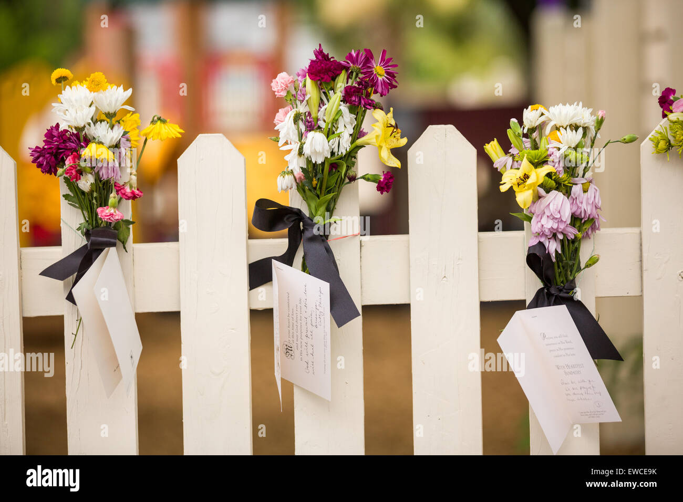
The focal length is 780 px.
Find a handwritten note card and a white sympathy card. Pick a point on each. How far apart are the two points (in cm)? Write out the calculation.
Handwritten note card: at (301, 330), depth ~ 97.9 cm
White sympathy card: at (557, 372), depth ~ 99.2 cm
Gap across the image ~ 32.9 cm
Depth gap = 99.2 - 97.9 = 1.3 cm
Total distance = sqrt(gap across the image**2 + depth gap**2) = sqrt(32.9**2 + 1.3**2) = 32.9 cm
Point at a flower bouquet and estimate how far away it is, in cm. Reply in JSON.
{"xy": [327, 152], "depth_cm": 94.2}
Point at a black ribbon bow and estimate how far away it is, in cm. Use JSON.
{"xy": [311, 253], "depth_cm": 97.8}
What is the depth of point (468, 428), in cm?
102.9
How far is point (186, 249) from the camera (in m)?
1.002
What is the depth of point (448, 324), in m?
1.017
